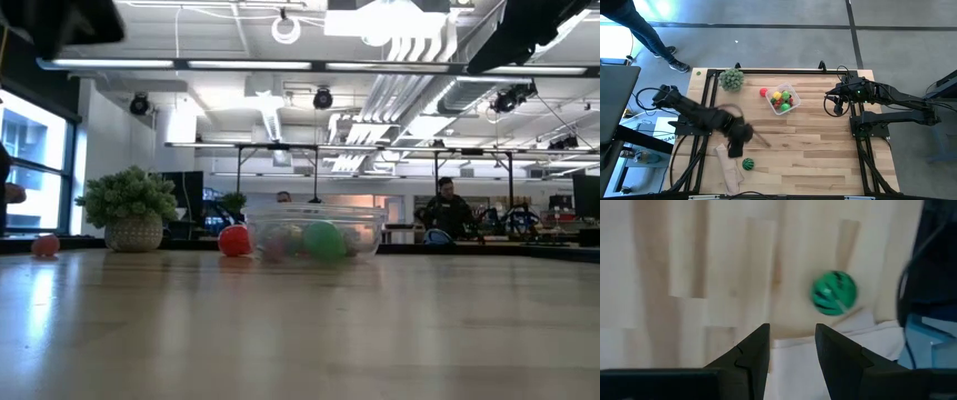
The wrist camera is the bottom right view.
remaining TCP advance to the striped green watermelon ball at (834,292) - 11.4 centimeters
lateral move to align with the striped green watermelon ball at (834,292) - 5.6 centimeters to the right
